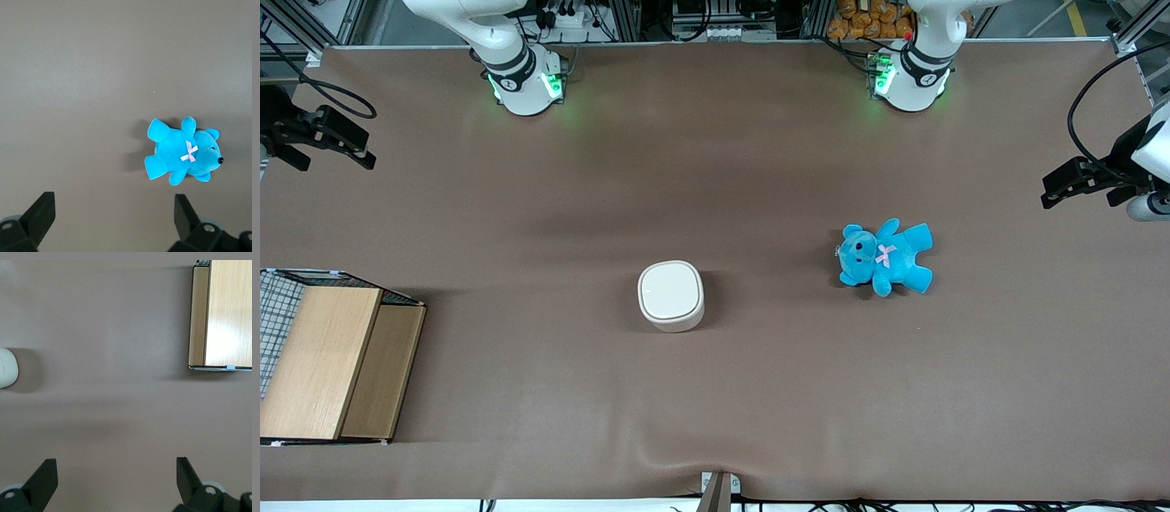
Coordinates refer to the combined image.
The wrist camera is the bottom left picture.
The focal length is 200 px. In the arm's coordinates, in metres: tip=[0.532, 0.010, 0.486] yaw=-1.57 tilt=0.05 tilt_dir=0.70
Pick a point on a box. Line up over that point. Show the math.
Box: pixel (236, 312)
Where the gripper would land: (134, 389)
Error right in the picture ≈ 0.236 m
Error up in the picture ≈ 0.187 m
Picture right, in the arm's axes = (cos(yaw), sin(yaw)) = (cos(-1.57), sin(-1.57)) = (0.001, -1.000)
Picture up, in the arm's axes = (-sin(yaw), cos(yaw)) = (1.000, 0.001)
Move = error right × picture right + error up × picture up = 0.236 × (0.001, -1.000) + 0.187 × (1.000, 0.001) = (0.187, -0.236) m
New position = tip + move = (0.532, 0.010) + (0.187, -0.236) = (0.719, -0.226) m
Length of the move = √(0.187² + (-0.236)²) = 0.301 m
Lined up before the move (within 0.02 m)? 0.301 ≥ 0.02, so no
